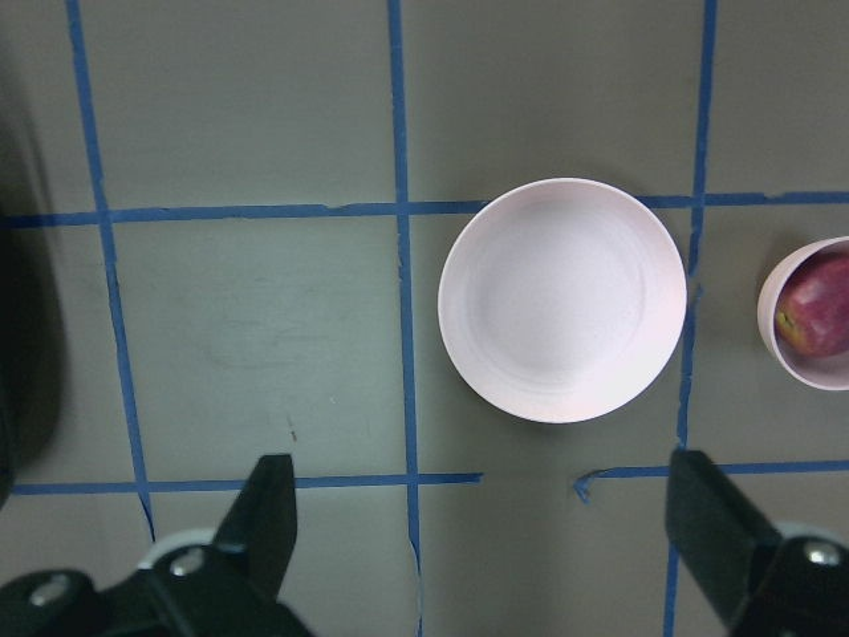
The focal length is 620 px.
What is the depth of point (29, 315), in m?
0.51
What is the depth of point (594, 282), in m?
0.51
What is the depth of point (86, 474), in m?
0.54
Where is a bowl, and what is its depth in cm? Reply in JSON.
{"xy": [564, 284], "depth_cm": 50.8}
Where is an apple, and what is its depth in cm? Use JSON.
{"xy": [812, 308], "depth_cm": 45.7}
